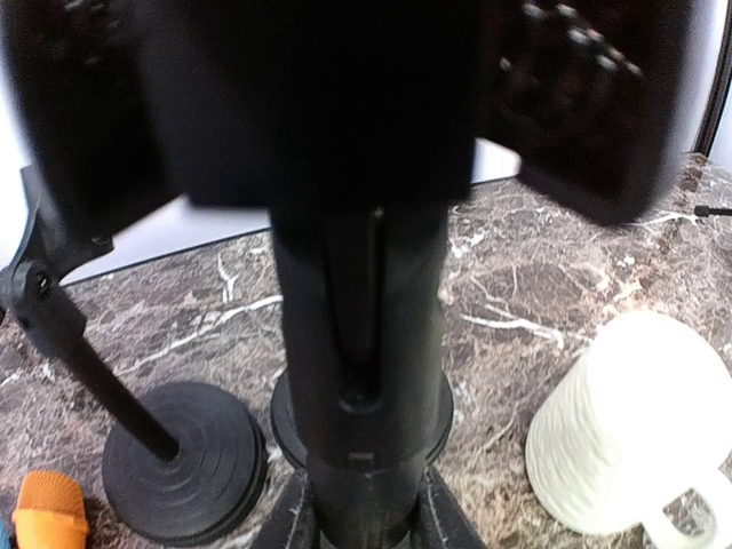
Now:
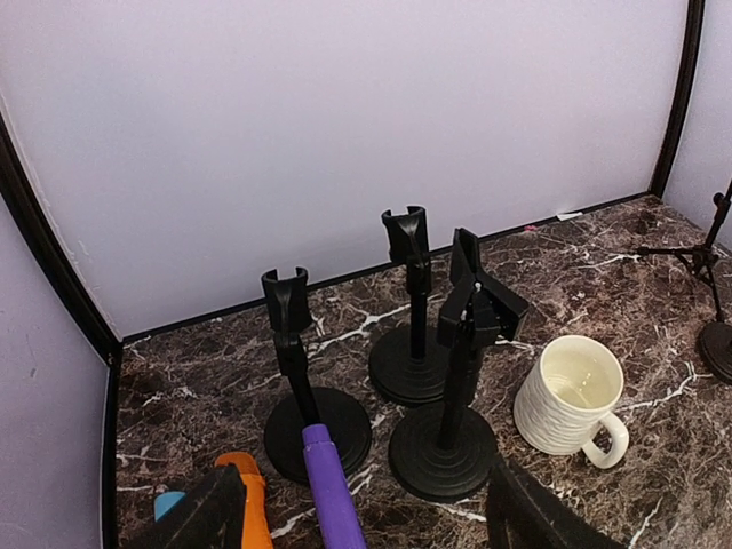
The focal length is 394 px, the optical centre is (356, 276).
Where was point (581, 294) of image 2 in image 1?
[629, 259]
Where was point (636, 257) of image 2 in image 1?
[694, 219]
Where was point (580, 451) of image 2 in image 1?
[637, 526]
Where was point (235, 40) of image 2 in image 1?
out of view
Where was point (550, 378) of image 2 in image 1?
[595, 391]
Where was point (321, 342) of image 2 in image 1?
[225, 311]
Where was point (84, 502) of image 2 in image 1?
out of view
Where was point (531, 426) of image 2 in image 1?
[558, 486]
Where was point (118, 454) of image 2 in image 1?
out of view
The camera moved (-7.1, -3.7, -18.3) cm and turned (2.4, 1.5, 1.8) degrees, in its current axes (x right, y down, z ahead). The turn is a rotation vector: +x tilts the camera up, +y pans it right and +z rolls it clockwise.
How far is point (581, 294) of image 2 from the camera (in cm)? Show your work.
Match in image 1: (629, 259)
Lens distortion: too large to triangulate
Depth by eye ≈ 50.8 cm
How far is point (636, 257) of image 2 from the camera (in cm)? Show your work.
Match in image 1: (694, 219)
Lens distortion: too large to triangulate
Depth by eye ≈ 56.0 cm
